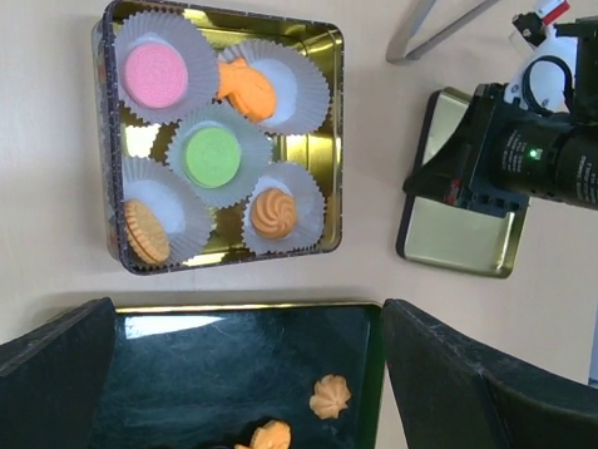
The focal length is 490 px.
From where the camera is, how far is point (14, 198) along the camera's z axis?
311 mm

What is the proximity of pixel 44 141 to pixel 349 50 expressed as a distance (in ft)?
0.859

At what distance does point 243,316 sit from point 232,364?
4.2 centimetres

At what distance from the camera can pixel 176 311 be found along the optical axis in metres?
0.376

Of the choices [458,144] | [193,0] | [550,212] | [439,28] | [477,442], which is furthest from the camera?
[550,212]

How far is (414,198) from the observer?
1.611 feet

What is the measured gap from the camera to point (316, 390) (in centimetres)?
45.4

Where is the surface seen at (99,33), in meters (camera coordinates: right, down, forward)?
(-0.128, -0.122, 0.312)

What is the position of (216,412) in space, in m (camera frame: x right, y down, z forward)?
(-0.070, 0.159, 0.403)

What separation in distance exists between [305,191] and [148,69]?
147 millimetres

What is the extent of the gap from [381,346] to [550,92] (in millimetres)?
261

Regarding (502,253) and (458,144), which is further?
(502,253)

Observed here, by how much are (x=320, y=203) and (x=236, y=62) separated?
12.6 centimetres

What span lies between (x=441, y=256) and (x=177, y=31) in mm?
345

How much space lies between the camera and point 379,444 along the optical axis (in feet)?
1.688

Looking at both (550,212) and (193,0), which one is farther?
(550,212)

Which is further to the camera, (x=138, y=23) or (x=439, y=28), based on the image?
(x=439, y=28)

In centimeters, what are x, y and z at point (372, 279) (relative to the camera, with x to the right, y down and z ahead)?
(7.1, 5.4, 48.3)

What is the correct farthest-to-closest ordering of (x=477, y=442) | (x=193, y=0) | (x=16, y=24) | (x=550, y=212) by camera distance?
(x=550, y=212), (x=193, y=0), (x=16, y=24), (x=477, y=442)

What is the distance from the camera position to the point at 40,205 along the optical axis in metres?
0.320

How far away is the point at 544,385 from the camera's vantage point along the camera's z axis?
8.1 cm

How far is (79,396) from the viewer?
0.118 meters

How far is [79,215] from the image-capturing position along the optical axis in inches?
13.15
